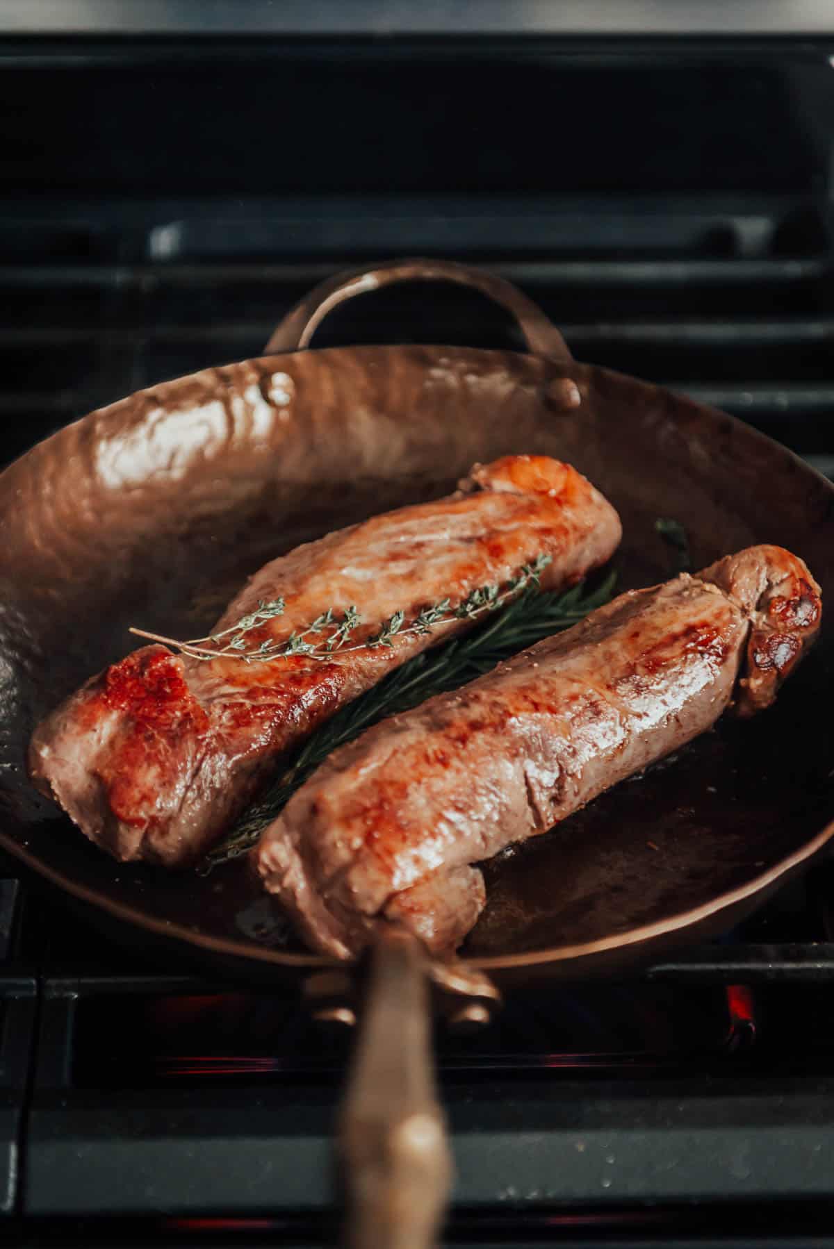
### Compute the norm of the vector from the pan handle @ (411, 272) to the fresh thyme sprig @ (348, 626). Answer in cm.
around 17.4 cm

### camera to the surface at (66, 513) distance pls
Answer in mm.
around 700 mm

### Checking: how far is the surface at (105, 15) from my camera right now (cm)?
around 77.2 cm

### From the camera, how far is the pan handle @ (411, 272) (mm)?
around 733 mm

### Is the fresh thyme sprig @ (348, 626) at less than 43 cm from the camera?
no

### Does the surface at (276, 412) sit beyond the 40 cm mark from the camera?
yes

